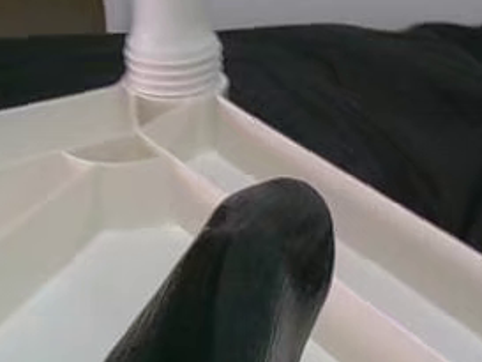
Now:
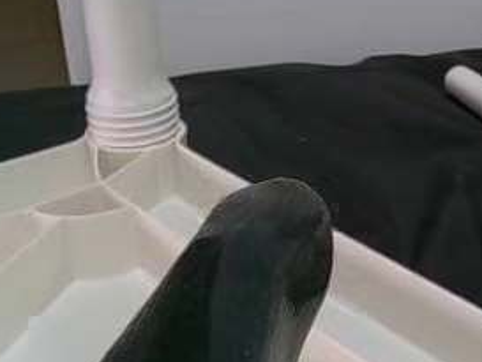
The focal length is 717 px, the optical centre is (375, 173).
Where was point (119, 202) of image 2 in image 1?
[155, 151]
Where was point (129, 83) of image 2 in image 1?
[171, 31]
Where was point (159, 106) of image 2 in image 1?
[201, 56]
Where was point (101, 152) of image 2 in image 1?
[139, 99]
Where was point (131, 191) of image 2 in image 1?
[168, 141]
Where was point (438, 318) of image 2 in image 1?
out of view
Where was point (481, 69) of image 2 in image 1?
out of view
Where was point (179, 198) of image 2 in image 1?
[217, 153]
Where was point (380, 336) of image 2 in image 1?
[425, 310]
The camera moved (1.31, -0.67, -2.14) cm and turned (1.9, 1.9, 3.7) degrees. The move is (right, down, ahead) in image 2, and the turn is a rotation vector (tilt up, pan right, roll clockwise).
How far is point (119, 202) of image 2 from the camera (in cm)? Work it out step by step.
Match in image 1: (155, 151)
Lens distortion: small
Without the rotation = (155, 151) rotated by (-1.9, -1.9, -3.7) degrees = (129, 190)
Shift in y = 190 − 202 = -12 px
Pixels from centre = 190 − 173 = 17 px
Depth = (focal length × move down − pixels from centre × move ahead) / shift = (717 × (-0.67) − 17 × (-2.14)) / (-12) = (-480.39 − (-36.38)) / (-12) = -444.01 / (-12) = 37.0 cm
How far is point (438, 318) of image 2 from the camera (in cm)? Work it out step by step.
Match in image 1: out of view, so can't triangulate
Depth ≈ 31.0 cm
